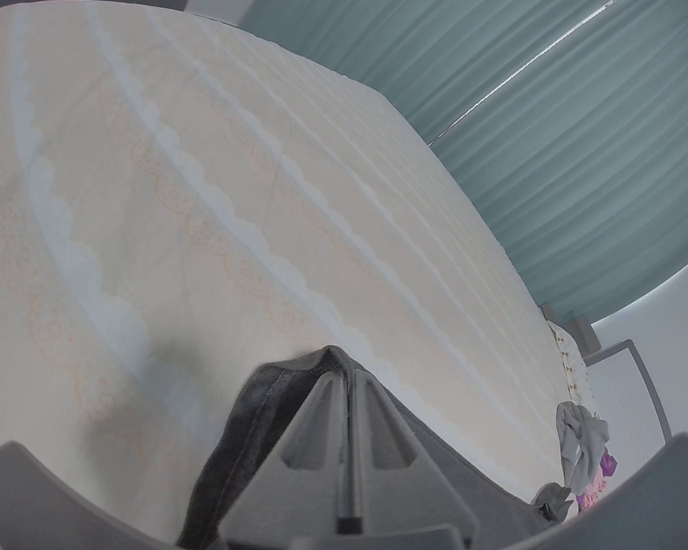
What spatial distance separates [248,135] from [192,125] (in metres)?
0.044

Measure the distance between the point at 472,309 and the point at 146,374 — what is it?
0.335 m

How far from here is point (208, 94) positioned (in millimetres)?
147

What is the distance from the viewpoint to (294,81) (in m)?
0.285

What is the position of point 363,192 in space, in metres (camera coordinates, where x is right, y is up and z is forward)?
(0.020, 0.085, 0.241)

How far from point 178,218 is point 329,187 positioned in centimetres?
13.0

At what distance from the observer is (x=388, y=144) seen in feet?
1.446

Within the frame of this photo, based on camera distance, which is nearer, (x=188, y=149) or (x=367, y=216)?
(x=188, y=149)

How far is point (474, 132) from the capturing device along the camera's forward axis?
1.060m

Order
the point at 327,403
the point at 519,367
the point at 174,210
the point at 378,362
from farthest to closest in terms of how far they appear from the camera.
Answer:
the point at 519,367, the point at 378,362, the point at 174,210, the point at 327,403

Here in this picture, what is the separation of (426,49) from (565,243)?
1373 millimetres

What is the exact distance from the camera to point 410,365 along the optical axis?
0.163 metres

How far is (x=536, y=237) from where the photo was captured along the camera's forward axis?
118.8cm

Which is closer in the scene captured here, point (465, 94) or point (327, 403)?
point (327, 403)

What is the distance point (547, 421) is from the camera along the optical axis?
35.7cm

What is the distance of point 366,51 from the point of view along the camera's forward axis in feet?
3.407

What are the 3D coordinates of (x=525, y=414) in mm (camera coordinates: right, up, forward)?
(267, -214, 281)

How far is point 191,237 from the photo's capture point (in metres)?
0.100

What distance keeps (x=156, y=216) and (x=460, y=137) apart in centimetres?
143.3

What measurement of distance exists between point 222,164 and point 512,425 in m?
0.397

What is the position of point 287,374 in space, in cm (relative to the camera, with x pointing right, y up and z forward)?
(-2.5, -4.5, 10.3)

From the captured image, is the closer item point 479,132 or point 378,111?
point 378,111

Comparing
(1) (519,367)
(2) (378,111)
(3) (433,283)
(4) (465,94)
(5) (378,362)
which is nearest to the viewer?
(5) (378,362)
